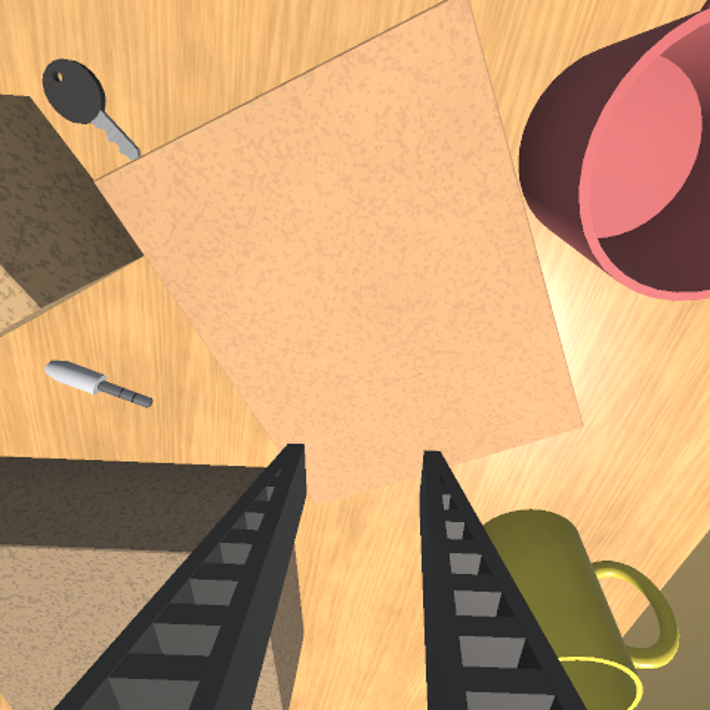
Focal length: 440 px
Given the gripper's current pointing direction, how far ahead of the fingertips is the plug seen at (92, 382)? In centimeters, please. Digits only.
12.8
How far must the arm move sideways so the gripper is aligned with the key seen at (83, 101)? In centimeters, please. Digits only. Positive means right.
-13.0
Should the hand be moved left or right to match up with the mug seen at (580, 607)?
right
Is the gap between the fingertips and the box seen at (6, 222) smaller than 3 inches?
No.
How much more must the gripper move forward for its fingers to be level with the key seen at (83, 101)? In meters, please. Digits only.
0.130
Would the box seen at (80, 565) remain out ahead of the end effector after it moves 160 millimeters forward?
No.
